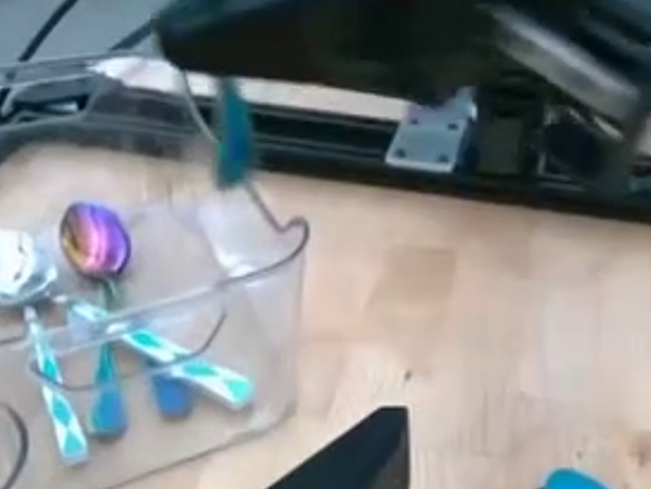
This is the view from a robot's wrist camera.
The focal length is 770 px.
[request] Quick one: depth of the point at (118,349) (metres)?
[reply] 0.316 metres from the camera.
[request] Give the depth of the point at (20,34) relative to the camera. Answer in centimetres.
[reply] 311.5 centimetres or so.
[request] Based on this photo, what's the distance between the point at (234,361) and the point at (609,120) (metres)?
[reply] approx 0.208 metres
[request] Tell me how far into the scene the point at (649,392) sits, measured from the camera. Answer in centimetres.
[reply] 39.4 centimetres.
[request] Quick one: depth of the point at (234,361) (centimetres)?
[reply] Maybe 34.9 centimetres.
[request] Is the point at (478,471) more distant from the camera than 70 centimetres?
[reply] No
